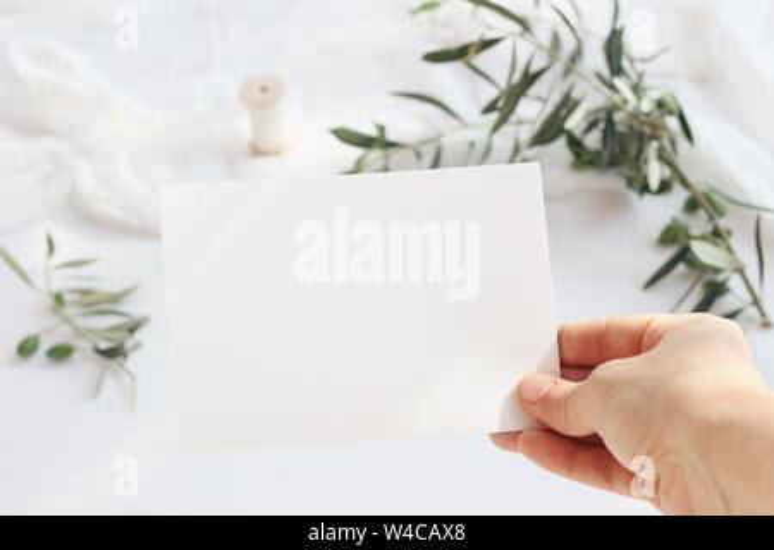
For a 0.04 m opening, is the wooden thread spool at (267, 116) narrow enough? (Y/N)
Y

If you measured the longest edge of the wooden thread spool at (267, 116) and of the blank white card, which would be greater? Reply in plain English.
By real-world size, the winner out of the wooden thread spool at (267, 116) and the blank white card is the blank white card.

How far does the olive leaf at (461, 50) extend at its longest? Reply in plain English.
The real-world length of the olive leaf at (461, 50) comes to approximately 0.046 m.

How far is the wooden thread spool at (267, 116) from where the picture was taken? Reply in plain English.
The range from the camera to the wooden thread spool at (267, 116) is 0.796 m.

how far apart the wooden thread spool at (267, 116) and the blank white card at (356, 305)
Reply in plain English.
Going straight from the wooden thread spool at (267, 116) to the blank white card at (356, 305) covers 0.244 m.

